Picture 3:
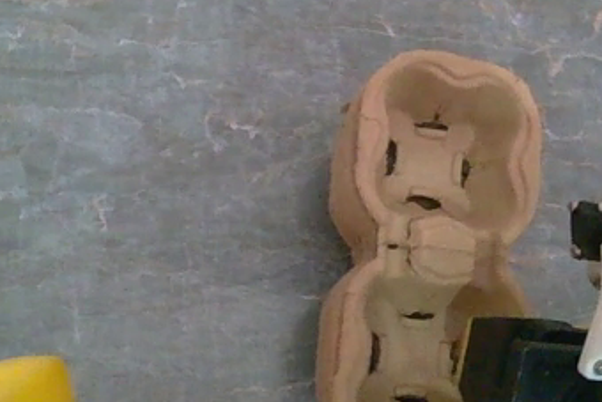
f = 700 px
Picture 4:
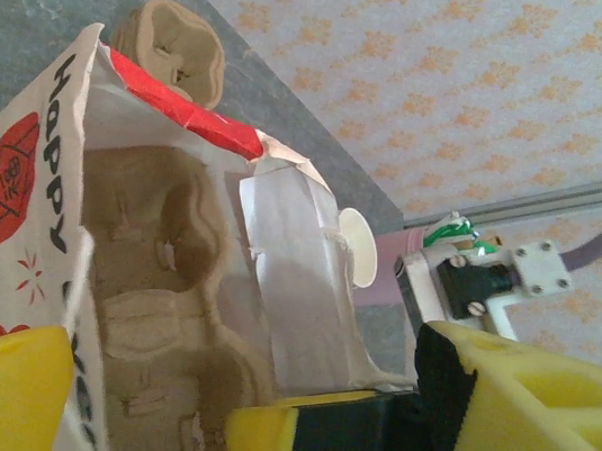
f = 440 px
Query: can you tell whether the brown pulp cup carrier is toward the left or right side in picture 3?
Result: right
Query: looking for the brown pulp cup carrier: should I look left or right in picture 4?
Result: left
